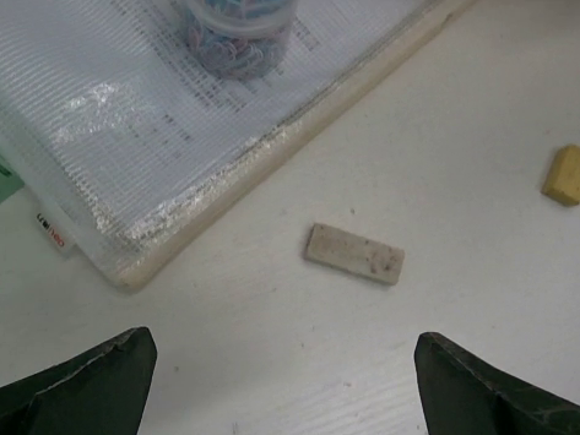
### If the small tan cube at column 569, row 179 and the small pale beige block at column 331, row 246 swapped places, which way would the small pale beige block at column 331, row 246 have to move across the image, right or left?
right

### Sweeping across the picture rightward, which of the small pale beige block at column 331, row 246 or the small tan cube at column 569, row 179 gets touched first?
the small pale beige block

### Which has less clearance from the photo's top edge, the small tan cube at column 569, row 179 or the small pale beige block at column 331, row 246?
the small tan cube

